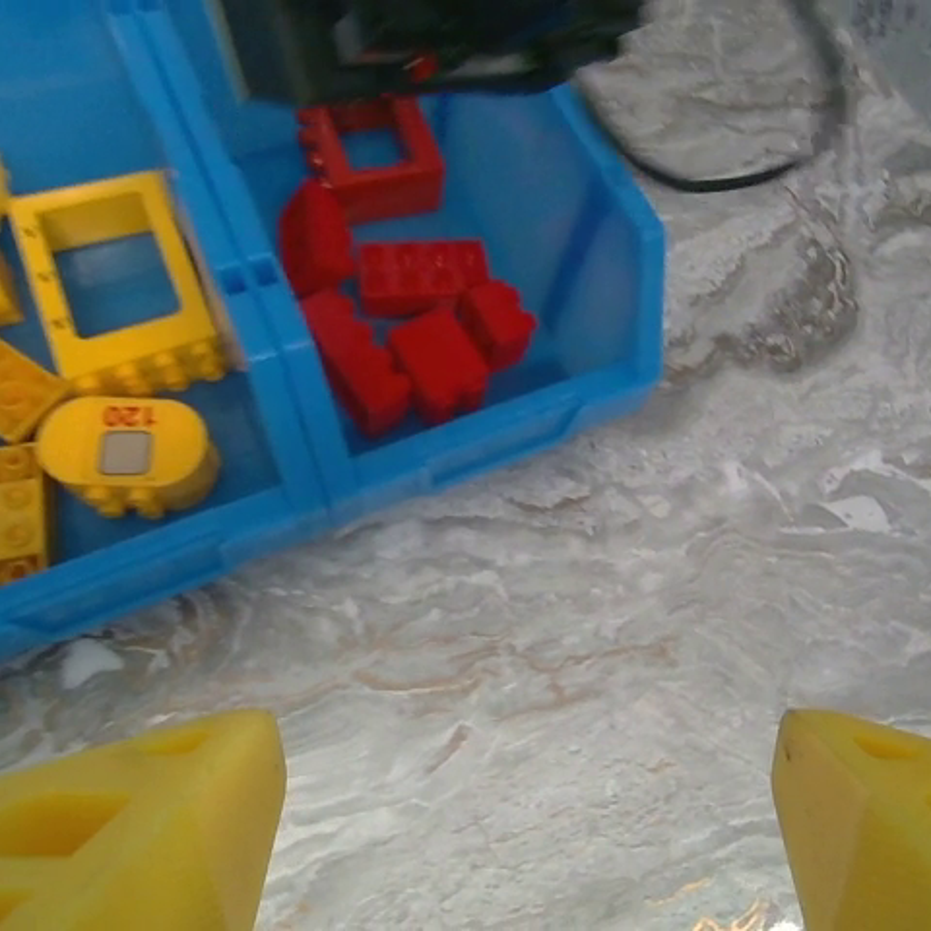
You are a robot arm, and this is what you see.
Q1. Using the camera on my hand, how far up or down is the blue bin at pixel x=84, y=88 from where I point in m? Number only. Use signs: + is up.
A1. +0.079

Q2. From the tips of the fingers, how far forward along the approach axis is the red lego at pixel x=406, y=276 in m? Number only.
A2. 0.305

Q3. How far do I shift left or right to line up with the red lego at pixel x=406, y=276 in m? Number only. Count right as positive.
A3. -0.059

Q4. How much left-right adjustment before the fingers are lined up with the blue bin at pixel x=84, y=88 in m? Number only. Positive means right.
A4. -0.197

